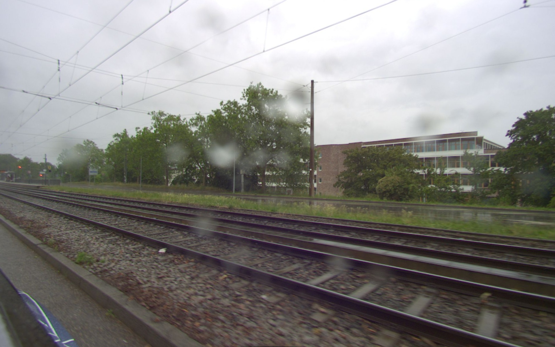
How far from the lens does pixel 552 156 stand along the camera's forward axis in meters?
30.4

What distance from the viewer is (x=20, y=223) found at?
8781 mm

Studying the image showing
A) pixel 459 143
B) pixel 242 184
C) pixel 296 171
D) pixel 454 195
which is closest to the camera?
pixel 454 195

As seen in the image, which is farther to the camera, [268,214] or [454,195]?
[454,195]

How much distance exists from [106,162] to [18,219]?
207 ft

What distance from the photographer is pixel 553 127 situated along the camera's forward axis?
2628cm

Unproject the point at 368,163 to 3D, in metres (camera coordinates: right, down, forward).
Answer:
(13.54, -1.22, 40.75)

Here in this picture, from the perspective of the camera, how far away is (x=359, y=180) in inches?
1367

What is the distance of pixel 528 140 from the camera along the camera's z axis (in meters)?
30.8

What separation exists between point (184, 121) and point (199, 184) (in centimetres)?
1200

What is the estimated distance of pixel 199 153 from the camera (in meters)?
43.4

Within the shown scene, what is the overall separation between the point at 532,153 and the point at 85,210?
35.4 m

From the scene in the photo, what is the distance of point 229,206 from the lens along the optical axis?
540 inches

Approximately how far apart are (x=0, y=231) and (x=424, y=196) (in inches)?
1274

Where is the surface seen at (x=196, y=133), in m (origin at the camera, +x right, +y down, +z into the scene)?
(-12.45, -6.19, 46.81)

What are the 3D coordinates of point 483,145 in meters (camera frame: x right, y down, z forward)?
(50.44, -6.22, 69.19)

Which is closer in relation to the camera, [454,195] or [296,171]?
[454,195]

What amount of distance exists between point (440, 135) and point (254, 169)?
5476 cm

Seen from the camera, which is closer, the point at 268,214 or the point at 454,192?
the point at 268,214

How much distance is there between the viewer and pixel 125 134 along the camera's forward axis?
199ft

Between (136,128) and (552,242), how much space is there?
2561 inches

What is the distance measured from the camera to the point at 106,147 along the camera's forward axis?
69.4 m

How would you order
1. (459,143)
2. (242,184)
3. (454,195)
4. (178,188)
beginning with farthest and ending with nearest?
(459,143) → (178,188) → (242,184) → (454,195)
